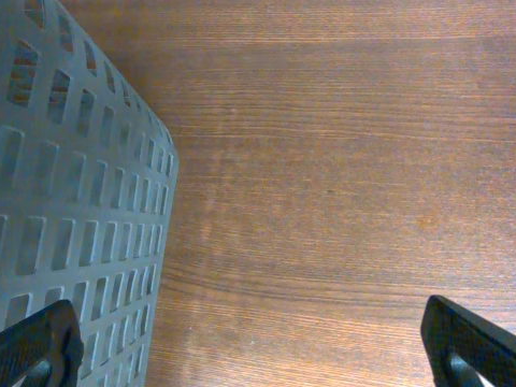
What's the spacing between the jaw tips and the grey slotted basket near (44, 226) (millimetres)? 127
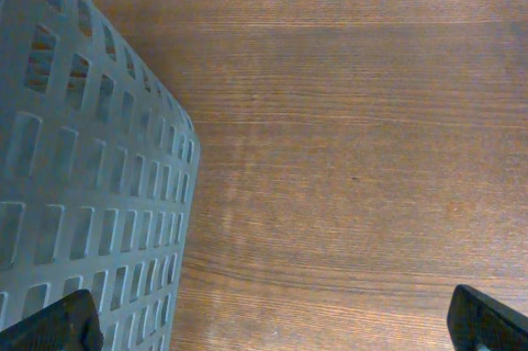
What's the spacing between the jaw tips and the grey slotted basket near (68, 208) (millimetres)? 129
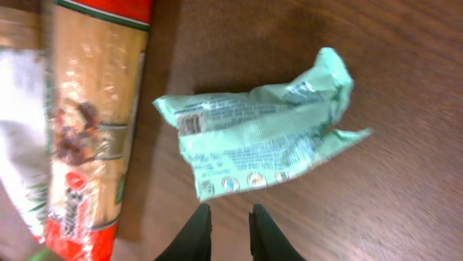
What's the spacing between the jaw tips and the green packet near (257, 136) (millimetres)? 54
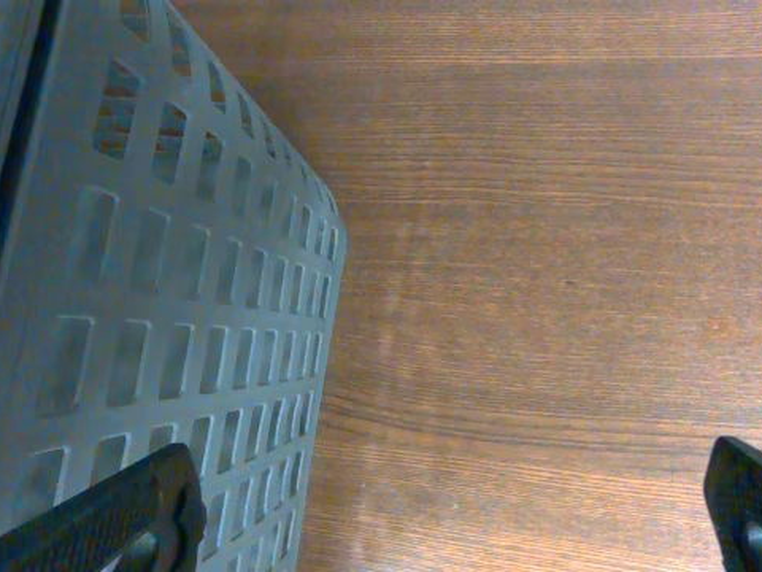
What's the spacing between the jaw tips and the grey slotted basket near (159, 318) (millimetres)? 130
